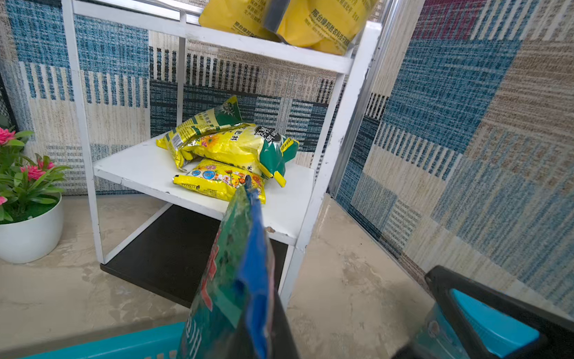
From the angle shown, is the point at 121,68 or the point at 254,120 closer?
the point at 121,68

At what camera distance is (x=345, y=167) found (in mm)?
775

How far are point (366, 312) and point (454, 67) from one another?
48.9cm

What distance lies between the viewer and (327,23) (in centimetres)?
17.8

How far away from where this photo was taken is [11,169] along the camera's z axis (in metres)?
0.276

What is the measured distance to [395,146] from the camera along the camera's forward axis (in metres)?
0.639

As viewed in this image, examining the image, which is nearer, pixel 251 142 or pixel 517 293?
pixel 251 142

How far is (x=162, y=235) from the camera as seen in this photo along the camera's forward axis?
0.427 m

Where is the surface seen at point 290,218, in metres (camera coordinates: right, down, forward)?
(0.002, 0.043, 0.278)

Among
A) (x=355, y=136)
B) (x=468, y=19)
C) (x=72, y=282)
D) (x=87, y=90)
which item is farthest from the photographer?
(x=355, y=136)

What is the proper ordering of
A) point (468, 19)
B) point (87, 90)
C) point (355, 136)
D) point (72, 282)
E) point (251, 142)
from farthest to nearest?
point (355, 136)
point (468, 19)
point (87, 90)
point (72, 282)
point (251, 142)

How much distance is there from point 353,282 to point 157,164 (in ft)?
1.324

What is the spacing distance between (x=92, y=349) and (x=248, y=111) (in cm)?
48.9

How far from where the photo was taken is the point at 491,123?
0.459 metres

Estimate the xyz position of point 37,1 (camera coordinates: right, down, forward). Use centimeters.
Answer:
(-42.1, -28.3, 33.8)

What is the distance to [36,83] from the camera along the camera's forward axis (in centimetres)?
38.5

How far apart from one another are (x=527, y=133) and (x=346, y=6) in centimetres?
42.5

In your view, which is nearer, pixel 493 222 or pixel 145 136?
pixel 493 222

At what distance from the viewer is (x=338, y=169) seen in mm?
767

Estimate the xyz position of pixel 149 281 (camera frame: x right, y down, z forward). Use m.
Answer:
(-0.215, 0.149, 0.347)

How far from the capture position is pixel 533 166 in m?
0.410

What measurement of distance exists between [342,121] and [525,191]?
42.0 cm

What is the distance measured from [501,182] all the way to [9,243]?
78.5cm
